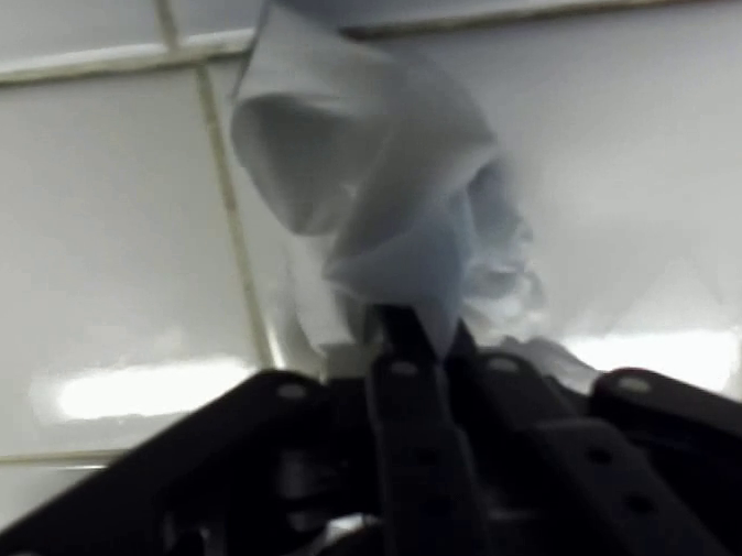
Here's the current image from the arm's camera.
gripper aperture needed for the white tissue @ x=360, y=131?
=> 4.4 centimetres
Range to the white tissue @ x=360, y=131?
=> 14.8 centimetres
